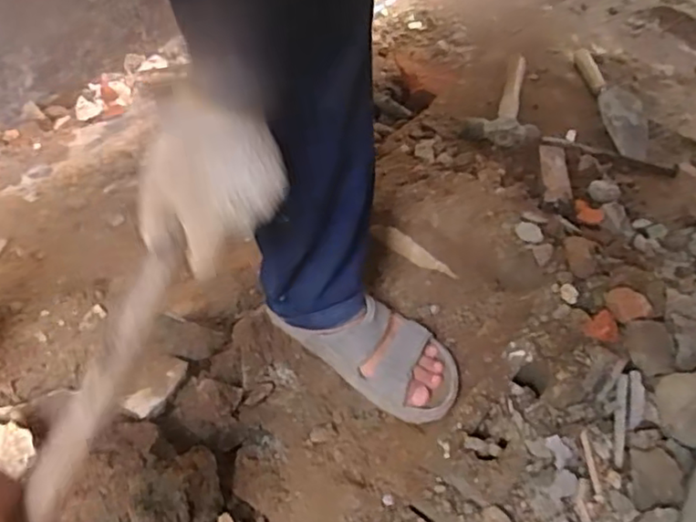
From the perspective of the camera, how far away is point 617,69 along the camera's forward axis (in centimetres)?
127.0

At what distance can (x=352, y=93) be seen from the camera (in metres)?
0.57

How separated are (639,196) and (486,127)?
26.4cm

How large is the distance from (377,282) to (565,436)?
32.8cm

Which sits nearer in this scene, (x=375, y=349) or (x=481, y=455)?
(x=481, y=455)

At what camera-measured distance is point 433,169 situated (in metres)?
0.97

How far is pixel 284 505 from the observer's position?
2.363 ft

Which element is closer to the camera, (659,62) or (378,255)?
(378,255)

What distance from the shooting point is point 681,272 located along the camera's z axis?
35.45 inches

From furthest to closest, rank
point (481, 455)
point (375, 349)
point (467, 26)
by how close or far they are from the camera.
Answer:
point (467, 26)
point (375, 349)
point (481, 455)

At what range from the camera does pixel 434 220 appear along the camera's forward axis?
0.88 m

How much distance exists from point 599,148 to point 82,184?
2.973ft

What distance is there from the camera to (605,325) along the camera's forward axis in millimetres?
737

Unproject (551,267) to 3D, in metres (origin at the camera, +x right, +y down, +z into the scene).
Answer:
(0.252, 0.008, 0.794)

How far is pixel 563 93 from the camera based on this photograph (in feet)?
4.02

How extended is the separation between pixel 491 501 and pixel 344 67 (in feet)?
1.48

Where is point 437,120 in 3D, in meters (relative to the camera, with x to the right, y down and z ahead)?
(0.154, -0.240, 1.101)

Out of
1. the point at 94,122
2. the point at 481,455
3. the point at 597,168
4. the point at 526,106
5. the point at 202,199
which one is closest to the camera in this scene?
the point at 202,199

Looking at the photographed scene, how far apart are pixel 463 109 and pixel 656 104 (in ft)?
1.28

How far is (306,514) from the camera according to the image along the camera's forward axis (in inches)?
28.03

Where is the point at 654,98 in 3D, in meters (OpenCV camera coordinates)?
(0.589, -0.313, 1.233)

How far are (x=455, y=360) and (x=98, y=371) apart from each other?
477mm
